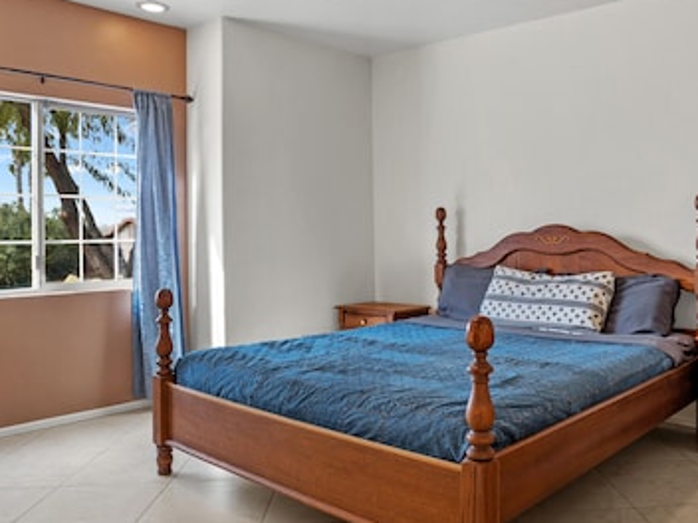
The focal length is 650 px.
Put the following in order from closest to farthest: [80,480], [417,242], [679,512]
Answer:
[679,512] < [80,480] < [417,242]

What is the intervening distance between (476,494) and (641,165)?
2690mm

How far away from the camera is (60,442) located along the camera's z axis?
3936 mm

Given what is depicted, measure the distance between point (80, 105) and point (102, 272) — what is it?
3.55ft

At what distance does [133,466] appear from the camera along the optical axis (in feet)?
11.4

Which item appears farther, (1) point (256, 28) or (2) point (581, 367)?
(1) point (256, 28)

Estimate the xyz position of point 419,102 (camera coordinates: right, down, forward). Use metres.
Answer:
(0.56, -1.25, 5.00)

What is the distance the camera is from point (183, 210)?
186 inches

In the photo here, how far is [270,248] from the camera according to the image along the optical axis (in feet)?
15.5

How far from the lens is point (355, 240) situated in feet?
17.2

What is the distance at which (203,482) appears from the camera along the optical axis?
3.23 meters

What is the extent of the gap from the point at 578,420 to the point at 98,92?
356 centimetres

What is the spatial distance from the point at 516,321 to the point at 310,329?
1.70 m

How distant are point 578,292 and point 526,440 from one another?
1777mm

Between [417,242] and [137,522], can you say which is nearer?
[137,522]

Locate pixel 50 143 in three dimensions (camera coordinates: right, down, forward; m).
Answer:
(-1.83, -0.74, 4.27)

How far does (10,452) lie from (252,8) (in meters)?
2.94

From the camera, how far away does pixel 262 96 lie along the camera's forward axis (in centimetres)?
464

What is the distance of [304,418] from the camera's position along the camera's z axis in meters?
2.54

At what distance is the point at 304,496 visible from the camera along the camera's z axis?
251 cm

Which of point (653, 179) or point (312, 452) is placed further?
point (653, 179)

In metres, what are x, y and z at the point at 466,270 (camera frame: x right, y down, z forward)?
(0.83, 0.06, 4.46)

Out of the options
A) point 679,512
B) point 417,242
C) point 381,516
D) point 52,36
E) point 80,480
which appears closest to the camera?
point 381,516
